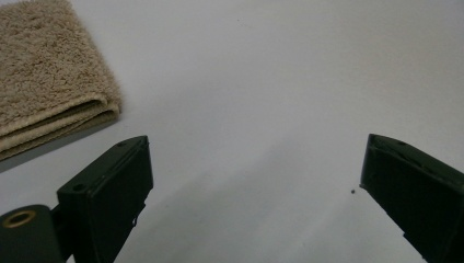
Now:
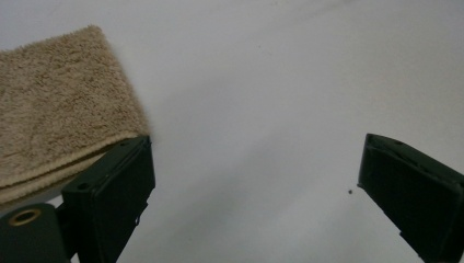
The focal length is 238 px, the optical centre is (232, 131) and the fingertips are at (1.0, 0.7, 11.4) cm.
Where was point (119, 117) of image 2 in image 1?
[85, 80]
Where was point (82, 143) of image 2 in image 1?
[41, 105]
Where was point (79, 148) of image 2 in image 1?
[37, 111]
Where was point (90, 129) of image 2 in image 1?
[51, 93]
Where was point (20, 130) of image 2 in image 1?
out of view
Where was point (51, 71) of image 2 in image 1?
[7, 37]
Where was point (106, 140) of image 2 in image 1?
[70, 102]
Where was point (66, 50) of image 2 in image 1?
[25, 16]
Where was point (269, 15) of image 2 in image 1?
out of view
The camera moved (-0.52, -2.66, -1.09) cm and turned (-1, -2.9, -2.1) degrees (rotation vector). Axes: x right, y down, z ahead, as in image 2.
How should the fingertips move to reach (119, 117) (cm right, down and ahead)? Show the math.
In image 1: (85, 80)
Lens distortion: small
Corrected for the turn = (85, 80) rotated by (1, 2.9, 2.1) degrees = (103, 72)
Disparity in y = 72 - 117 = -45 px
Pixels from centre = 72 - 131 = -59 px
Depth = (focal length * move down - pixels from centre * move ahead) / disparity = (238 * (-2.66) - (-59) * (-1.09)) / (-45) = (-633.08 - 64.31) / (-45) = -697.39 / (-45) = 15.5 cm
Right of the camera = (x - centre x) * depth / focal length = (119 - 232) * 15.5 / 238 = -7.4 cm
Down from the camera = (y - centre y) * depth / focal length = (117 - 131) * 15.5 / 238 = -0.9 cm
From the fingertips = (right, down, depth) - fingertips = (-7.4, -0.9, 15.5) - (1.0, 0.7, 11.4) = (-8.4, -1.6, 4.1) cm
If I closed now, would that point be between the fingertips? no
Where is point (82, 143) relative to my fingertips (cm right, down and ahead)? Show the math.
In image 1: (41, 105)
Lens distortion: small
Corrected for the turn = (41, 105) rotated by (1, 2.9, 2.1) degrees = (61, 95)
Disparity in y = 95 - 143 = -48 px
Pixels from centre = 95 - 131 = -36 px
Depth = (focal length * move down - pixels from centre * move ahead) / disparity = (238 * (-2.66) - (-36) * (-1.09)) / (-48) = (-633.08 - 39.24) / (-48) = -672.32 / (-48) = 14.0 cm
Right of the camera = (x - centre x) * depth / focal length = (82 - 232) * 14.0 / 238 = -8.8 cm
Down from the camera = (y - centre y) * depth / focal length = (143 - 131) * 14.0 / 238 = 0.7 cm
From the fingertips = (right, down, depth) - fingertips = (-8.8, 0.7, 14.0) - (1.0, 0.7, 11.4) = (-9.8, 0.0, 2.6) cm
If I closed now, would that point be between the fingertips? no
